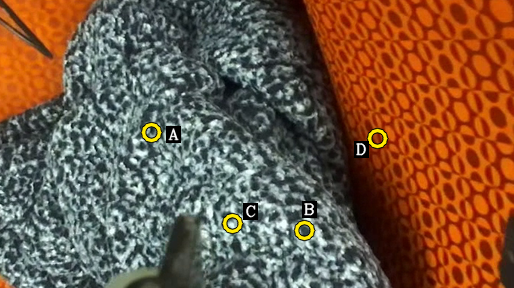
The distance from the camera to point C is 39.3 cm.
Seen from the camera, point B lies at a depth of 37.0 cm.
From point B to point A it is 15.3 cm.
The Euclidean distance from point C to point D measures 13.0 cm.
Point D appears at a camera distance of 42.9 cm.
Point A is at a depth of 44.5 cm.
